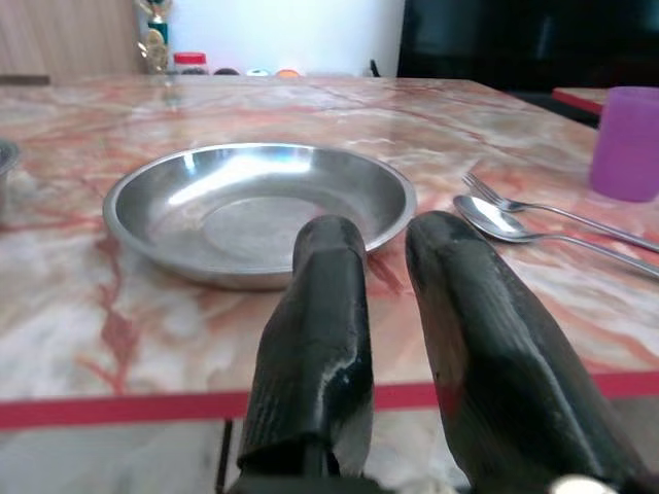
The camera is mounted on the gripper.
Find the distance between the surface at 182,170 and the camera. Tell me briefly.
Answer:
The surface at 182,170 sits about 12.0 inches away.
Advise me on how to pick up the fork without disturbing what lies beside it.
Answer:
Grip it gently by the handle and lift it straight up, away from the spoon.
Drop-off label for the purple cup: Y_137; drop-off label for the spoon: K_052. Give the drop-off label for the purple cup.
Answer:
Y_137
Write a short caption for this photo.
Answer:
Gripper reaching toward a table setting
From this vantage point, how far off is the plate seen at 256,211? Tell me briefly.
Answer:
Somewhere near 11.0 inches.
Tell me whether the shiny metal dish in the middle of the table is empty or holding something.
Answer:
The metal dish is empty.
Say whether the surface at 176,269 is located less than 4.3 inches from the camera that shot this. Return a boolean.
Answer:
false
Measured from the camera, is the surface at 183,137 farther than the surface at 166,199? Return a boolean.
Answer:
true
